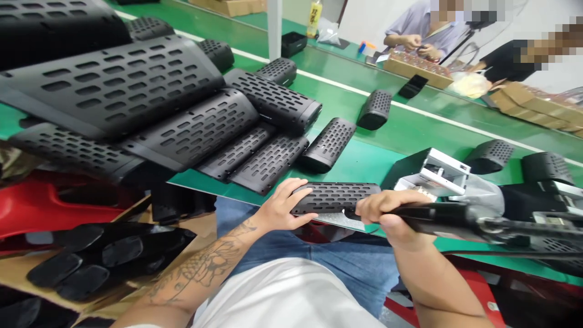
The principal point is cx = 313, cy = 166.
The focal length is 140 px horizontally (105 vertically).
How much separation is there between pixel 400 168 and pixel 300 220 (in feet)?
1.383

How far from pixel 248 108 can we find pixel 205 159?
16.8cm

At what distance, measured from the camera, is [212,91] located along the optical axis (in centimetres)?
26.5

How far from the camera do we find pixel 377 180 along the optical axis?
49.2 centimetres

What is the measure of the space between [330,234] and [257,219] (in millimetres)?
902

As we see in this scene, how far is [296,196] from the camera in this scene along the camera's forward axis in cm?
28.9

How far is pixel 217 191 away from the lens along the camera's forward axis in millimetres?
376

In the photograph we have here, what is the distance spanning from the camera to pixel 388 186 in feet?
1.544

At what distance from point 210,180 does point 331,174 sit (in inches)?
13.38

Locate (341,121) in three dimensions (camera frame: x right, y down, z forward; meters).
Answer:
(0.087, -0.186, 0.449)

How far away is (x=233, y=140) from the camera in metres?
0.329

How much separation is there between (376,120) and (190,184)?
662mm

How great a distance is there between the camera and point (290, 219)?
0.299 meters

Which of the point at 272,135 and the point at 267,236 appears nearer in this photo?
the point at 272,135

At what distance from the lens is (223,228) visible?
16.44 inches

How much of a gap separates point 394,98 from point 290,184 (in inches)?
38.99

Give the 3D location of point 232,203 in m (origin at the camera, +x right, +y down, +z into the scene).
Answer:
(-0.249, 0.154, 0.443)

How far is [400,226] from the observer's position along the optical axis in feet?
0.476

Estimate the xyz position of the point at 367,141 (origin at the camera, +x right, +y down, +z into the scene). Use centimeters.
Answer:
(21.8, -13.5, 58.6)
